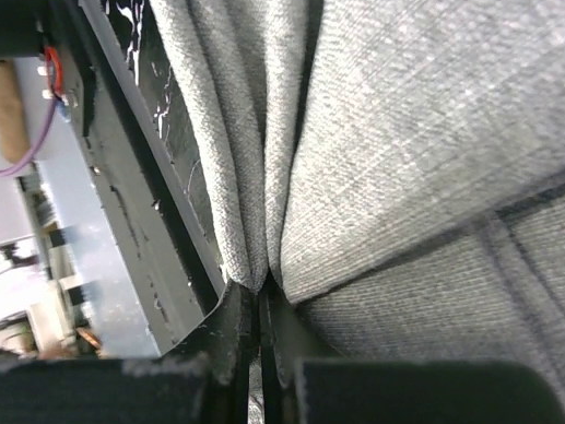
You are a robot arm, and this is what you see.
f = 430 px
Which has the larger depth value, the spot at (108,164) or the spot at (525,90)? The spot at (108,164) is deeper.
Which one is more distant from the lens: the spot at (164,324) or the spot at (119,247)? The spot at (119,247), by depth.
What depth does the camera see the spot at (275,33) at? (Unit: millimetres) Its depth is about 113 mm.
